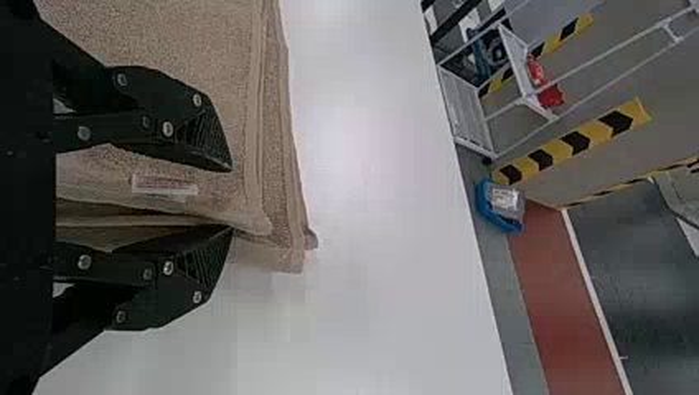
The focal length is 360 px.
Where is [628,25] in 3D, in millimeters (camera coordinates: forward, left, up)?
(1741, -1345, 839)

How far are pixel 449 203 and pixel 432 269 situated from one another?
0.290 feet

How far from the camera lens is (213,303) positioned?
0.675 ft

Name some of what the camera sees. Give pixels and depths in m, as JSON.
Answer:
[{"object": "towel", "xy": [182, 41], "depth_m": 0.248}]

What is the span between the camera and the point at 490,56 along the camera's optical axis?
2409mm

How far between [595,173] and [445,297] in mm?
2250

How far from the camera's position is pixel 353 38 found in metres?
0.414

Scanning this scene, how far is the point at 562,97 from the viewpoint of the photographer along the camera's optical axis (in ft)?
5.954

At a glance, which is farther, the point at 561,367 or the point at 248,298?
the point at 561,367

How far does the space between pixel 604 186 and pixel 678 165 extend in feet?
1.228

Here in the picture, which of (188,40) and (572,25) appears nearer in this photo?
(188,40)

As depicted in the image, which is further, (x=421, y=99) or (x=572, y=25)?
(x=572, y=25)

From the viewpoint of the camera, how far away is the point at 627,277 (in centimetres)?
296.5

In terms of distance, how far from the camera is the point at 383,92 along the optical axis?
401 mm

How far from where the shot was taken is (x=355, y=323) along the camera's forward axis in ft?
0.838

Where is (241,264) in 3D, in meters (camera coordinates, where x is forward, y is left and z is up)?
(0.226, 0.072, -0.043)

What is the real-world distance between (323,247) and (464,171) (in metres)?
1.884

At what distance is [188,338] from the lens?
0.191m
